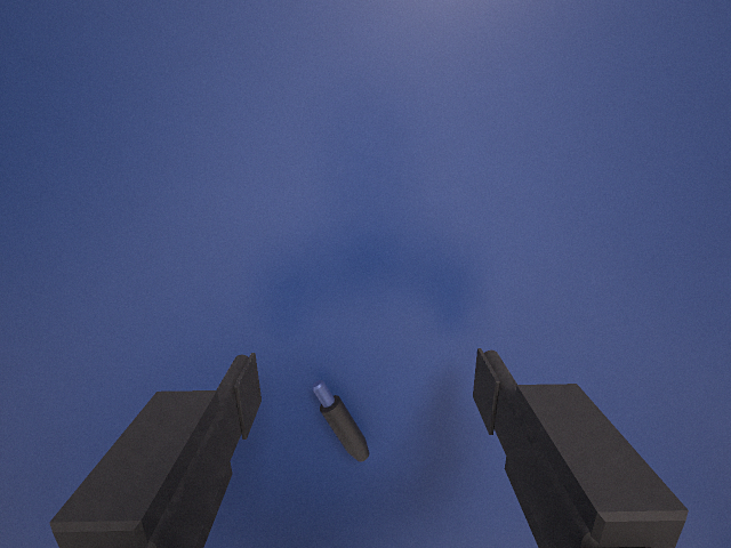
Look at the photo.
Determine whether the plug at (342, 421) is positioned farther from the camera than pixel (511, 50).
Yes.
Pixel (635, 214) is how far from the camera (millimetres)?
Close to 129 millimeters.
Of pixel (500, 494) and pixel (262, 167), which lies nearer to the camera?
Should be pixel (262, 167).
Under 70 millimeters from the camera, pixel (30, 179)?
No.
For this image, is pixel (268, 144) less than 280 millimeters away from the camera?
Yes.
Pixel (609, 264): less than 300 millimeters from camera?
Yes.
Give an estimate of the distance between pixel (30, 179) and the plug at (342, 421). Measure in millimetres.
~143 millimeters
